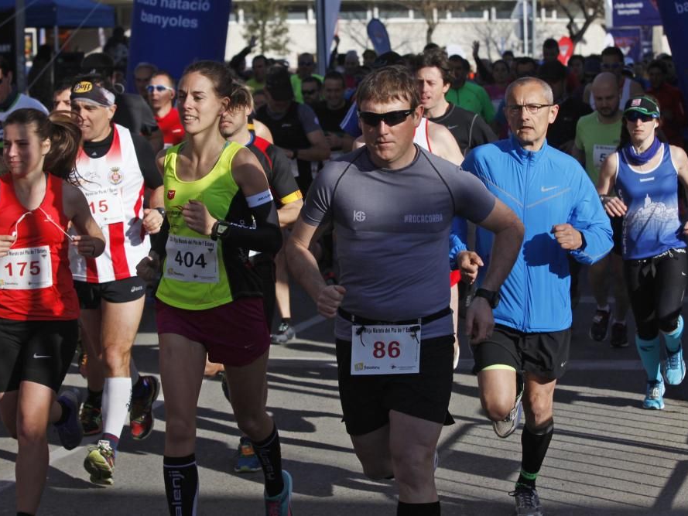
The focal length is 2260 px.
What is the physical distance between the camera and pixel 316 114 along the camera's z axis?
79.9ft

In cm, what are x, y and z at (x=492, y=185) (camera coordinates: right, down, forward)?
(64, -31, 966)

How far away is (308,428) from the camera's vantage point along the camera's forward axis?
13.0 meters

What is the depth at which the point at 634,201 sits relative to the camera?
1383 centimetres

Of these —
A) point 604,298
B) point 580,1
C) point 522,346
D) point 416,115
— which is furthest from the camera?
point 580,1

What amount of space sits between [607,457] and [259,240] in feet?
11.1

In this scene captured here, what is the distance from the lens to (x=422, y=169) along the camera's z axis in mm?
8003

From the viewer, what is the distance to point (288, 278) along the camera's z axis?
2016cm

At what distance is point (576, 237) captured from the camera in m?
9.15

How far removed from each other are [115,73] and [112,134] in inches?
886

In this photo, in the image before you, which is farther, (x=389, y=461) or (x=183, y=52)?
(x=183, y=52)

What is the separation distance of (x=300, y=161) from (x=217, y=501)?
11.3 m

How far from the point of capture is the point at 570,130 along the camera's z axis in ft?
69.8

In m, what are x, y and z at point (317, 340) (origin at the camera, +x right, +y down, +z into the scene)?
(-0.21, 0.66, 17.92)

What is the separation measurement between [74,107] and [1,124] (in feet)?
19.9

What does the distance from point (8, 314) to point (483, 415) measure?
14.4ft

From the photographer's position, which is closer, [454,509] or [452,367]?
[452,367]

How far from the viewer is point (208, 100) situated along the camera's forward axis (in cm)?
908

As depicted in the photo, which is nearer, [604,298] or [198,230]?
[198,230]

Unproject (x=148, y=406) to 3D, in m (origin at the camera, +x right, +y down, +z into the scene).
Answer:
(-1.04, 0.79, 12.03)

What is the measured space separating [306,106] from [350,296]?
1176 centimetres

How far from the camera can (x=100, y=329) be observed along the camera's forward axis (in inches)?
463

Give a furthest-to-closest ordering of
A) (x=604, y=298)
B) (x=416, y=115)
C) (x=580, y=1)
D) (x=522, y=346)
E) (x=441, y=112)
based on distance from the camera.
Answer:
(x=580, y=1) > (x=604, y=298) > (x=441, y=112) > (x=522, y=346) > (x=416, y=115)
